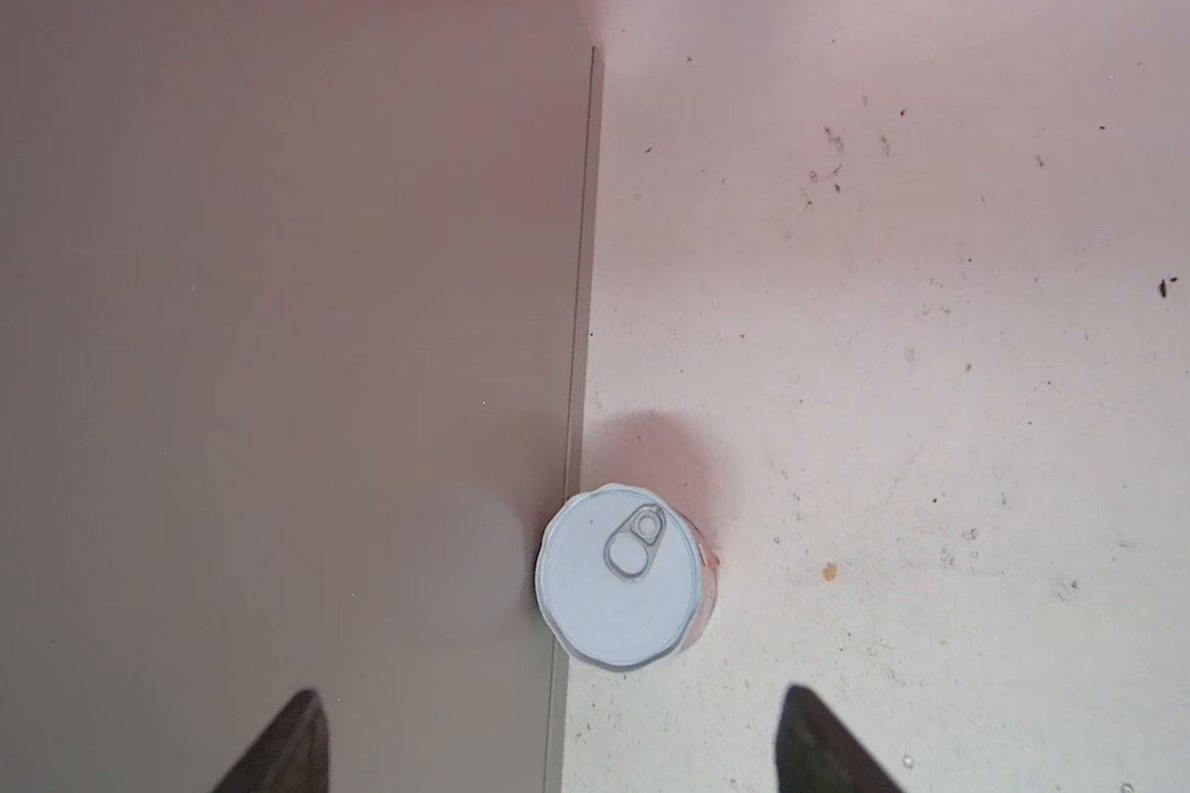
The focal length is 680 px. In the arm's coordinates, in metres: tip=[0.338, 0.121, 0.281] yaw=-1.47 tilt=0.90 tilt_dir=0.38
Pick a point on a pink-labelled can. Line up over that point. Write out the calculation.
Pink-labelled can: at (628, 566)
Where the gripper would land: (713, 660)
Offset right in the image: about -0.027 m
Offset up in the image: about 0.037 m
Image right, in the arm's axes = (cos(yaw), sin(yaw)) = (cos(-1.47), sin(-1.47)) = (0.101, -0.995)
Image up, in the arm's axes = (-sin(yaw), cos(yaw)) = (0.995, 0.101)
Move = offset right * image right + offset up * image up = -0.027 * (0.101, -0.995) + 0.037 * (0.995, 0.101) = (0.034, 0.031) m
Goal = tip + move = (0.338, 0.121) + (0.034, 0.031) = (0.372, 0.152) m
Distance to move = sqrt(0.034^2 + 0.031^2) = 0.046 m
Lined up before moving (within 0.02 m)? 0.046 >= 0.02, so no
